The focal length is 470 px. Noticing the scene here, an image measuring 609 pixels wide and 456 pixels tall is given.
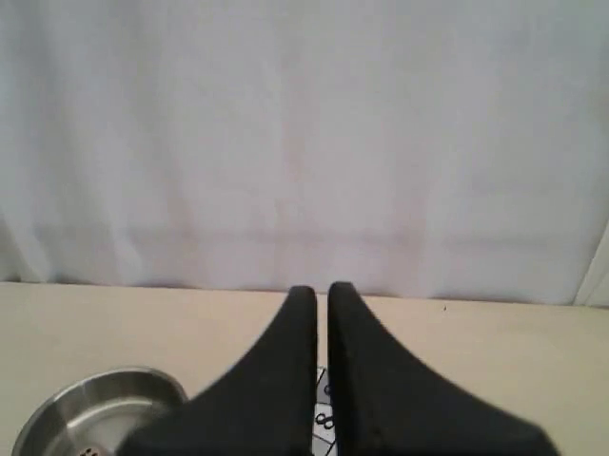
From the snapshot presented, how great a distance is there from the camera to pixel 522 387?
1.928 feet

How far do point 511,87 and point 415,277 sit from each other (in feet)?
1.02

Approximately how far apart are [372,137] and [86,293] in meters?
0.53

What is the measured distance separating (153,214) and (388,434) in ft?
2.33

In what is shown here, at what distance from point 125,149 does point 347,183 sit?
31.8 cm

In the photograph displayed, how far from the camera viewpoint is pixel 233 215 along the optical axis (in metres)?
0.71

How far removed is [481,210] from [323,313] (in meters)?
0.28

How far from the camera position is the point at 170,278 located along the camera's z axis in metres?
0.79

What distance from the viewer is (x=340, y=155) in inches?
25.06

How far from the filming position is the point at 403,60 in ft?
1.86

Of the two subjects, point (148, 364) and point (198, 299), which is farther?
point (198, 299)

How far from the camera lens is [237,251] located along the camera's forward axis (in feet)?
2.44

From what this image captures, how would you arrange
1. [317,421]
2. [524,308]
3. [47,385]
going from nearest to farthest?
[317,421] → [47,385] → [524,308]

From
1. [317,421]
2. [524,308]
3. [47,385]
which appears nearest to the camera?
[317,421]

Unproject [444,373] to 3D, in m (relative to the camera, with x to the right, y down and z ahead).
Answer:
(0.182, 0.211, 0.609)

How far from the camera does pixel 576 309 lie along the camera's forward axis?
717mm

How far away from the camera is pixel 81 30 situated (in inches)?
23.15

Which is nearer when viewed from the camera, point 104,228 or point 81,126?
point 81,126

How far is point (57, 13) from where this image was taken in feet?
1.90

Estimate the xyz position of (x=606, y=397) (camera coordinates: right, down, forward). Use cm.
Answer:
(36.6, 22.7, 57.1)

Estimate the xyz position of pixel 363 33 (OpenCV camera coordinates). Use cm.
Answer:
(7.0, -20.9, 55.6)

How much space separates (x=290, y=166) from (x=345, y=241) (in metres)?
0.15

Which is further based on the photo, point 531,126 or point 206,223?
point 206,223
